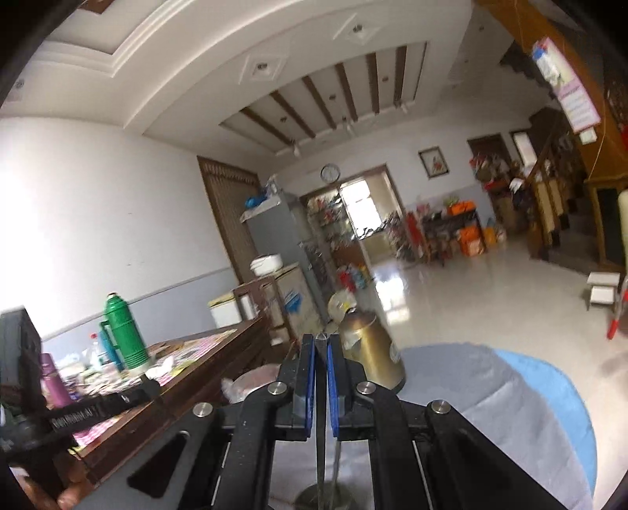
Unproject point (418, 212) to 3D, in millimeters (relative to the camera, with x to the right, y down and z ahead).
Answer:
(1912, -1230, 4198)

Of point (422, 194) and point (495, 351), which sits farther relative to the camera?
point (422, 194)

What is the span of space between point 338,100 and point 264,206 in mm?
1890

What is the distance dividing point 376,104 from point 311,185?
2129mm

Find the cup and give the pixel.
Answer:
(314, 498)

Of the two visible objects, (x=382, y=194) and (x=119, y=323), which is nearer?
(x=119, y=323)

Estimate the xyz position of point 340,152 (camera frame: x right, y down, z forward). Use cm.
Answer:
(45.9, -249.5, 437.8)

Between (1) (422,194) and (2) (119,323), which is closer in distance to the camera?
(2) (119,323)

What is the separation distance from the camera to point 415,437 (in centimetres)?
6.4

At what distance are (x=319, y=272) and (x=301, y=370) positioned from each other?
3326mm

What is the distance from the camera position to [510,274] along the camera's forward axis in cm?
215.9

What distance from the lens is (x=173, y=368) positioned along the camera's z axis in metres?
0.67

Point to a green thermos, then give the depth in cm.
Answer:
(126,334), 70.9 cm

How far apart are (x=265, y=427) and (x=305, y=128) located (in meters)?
4.01

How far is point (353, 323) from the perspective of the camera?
555 millimetres

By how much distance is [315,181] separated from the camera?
4.64 metres

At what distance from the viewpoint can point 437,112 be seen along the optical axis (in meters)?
3.66

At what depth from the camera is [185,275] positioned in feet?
6.39

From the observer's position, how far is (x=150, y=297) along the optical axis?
1.52 m
